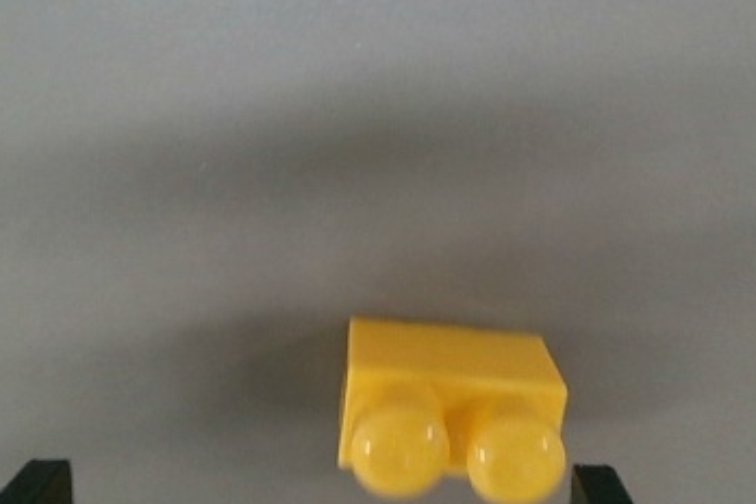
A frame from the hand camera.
The lateral offset of the small orange-yellow two-stud block from the gripper fingertips is 1.3 inches right.
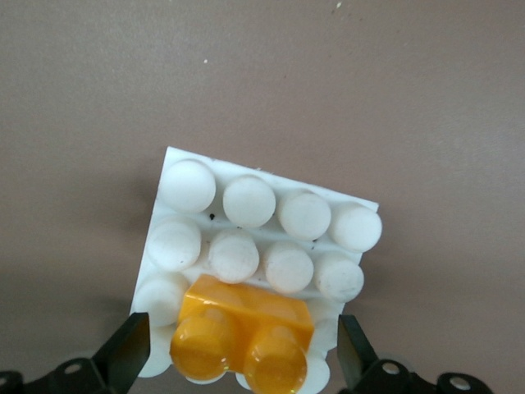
The lateral offset of the block at (230, 222) from the gripper fingertips is 0.3 inches left.
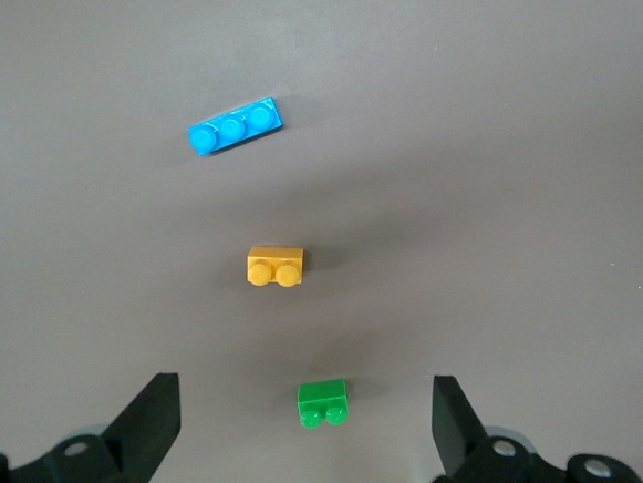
The lateral offset of the block at (235, 127) from the gripper fingertips is 3.6 inches left.
